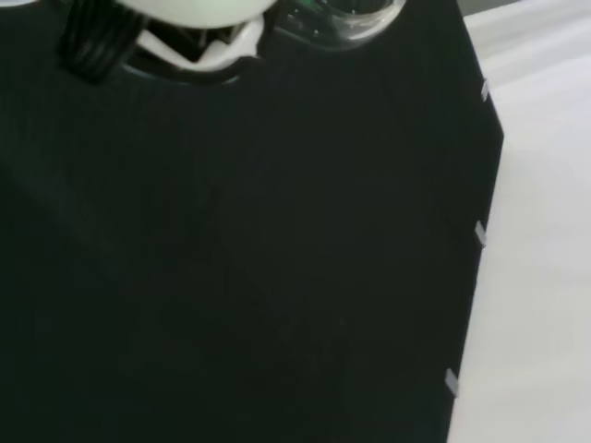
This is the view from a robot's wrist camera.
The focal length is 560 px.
* **closest to lens, pixel column 21, row 365 or pixel column 509, row 368:** pixel column 21, row 365
* **closest to lens, pixel column 358, row 107 or pixel column 486, row 403:** pixel column 358, row 107
* **closest to lens, pixel column 283, row 48 or pixel column 492, row 317:** pixel column 283, row 48
* **camera-to-pixel column 363, row 353 distance:** 58.8cm
* **pixel column 363, row 353–pixel column 509, row 368 distance:** 29.5cm
